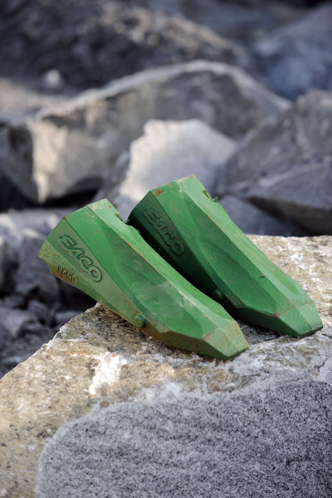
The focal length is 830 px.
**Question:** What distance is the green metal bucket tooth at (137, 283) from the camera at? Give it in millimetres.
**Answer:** 879 mm

